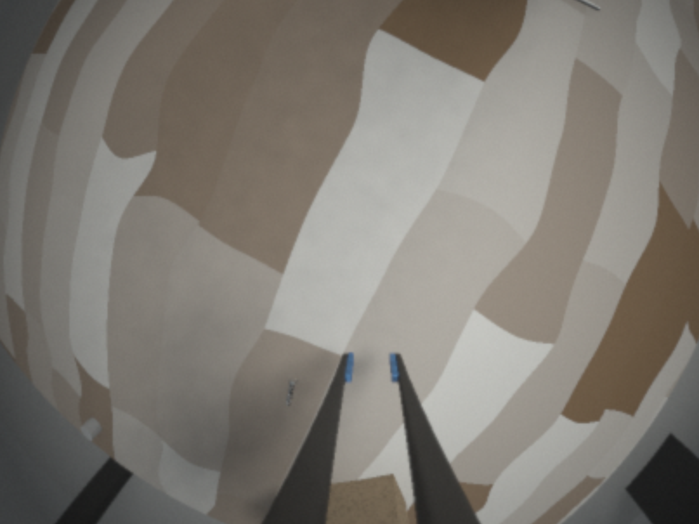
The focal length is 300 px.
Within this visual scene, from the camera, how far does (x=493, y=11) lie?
114 mm

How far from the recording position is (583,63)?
0.372ft

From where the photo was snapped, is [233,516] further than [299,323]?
Yes

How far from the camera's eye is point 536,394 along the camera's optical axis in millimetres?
152

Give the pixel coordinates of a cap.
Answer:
(91,429)

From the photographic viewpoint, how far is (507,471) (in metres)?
0.165

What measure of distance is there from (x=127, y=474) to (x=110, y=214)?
172.1 cm

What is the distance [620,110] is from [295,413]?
285mm

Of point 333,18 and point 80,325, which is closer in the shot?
point 333,18

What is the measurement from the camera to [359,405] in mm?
158

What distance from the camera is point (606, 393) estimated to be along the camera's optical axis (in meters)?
0.149

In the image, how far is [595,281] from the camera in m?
0.137

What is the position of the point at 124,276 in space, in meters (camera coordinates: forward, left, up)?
(0.154, 0.146, -0.008)

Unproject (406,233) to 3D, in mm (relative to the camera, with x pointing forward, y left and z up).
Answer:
(140, -27, 14)

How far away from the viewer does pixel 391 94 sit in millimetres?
128

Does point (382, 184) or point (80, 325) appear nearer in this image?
point (382, 184)

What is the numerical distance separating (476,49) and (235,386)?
0.774 feet

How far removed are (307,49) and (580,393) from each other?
0.275 meters
